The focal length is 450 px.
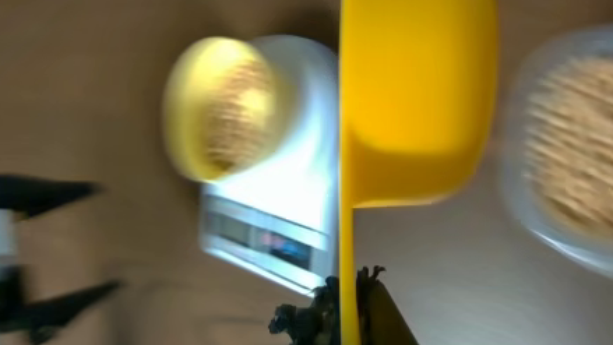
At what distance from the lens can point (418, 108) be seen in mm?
95

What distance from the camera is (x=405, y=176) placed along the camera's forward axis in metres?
0.098

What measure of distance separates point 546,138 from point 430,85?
0.179 m

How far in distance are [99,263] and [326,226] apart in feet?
1.305

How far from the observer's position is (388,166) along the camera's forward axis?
0.316 feet

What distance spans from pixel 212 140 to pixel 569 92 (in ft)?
0.963

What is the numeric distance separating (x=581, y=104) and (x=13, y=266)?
1.445 ft

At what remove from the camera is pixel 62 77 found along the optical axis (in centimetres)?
72.1

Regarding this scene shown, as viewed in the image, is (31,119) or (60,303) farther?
(31,119)

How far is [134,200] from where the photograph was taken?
58.7cm

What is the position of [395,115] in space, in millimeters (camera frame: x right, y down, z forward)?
(19, -12, 94)

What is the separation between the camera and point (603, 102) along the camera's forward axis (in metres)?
0.227

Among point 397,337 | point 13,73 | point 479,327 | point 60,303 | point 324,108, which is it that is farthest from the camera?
point 13,73

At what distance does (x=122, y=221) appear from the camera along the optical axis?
0.604 metres

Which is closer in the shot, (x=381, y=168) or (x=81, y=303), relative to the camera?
(x=381, y=168)

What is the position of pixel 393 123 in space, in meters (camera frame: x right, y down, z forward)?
(0.018, -0.010, 0.094)

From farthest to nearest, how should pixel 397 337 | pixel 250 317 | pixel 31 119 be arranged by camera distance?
pixel 31 119 → pixel 250 317 → pixel 397 337

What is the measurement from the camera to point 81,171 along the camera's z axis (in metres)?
0.673

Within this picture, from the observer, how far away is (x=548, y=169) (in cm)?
24.0

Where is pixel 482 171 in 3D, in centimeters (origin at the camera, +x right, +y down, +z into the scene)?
(12.7, -0.1, 31.8)

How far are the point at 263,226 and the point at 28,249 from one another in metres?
0.547

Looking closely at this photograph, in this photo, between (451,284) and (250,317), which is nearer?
(451,284)
